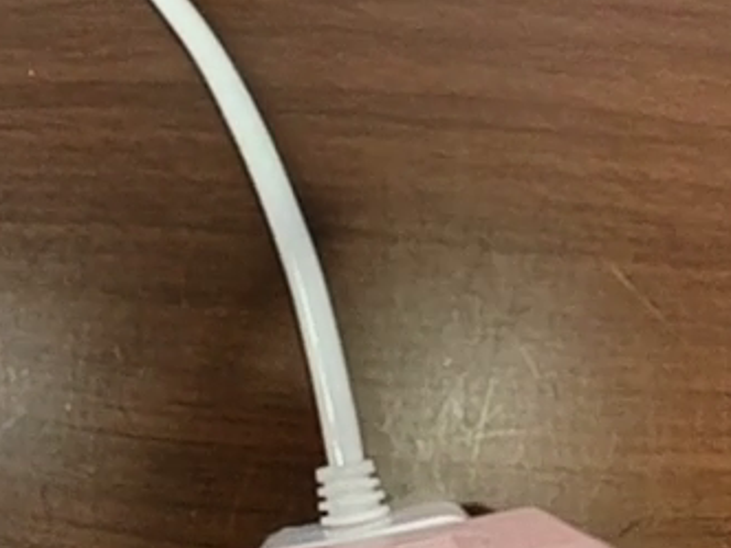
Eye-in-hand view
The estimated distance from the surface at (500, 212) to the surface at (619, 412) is 0.05 m.
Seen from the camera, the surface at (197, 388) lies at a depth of 0.16 m.
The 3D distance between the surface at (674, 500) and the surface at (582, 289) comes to 0.05 m.
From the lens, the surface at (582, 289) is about 0.16 m away.
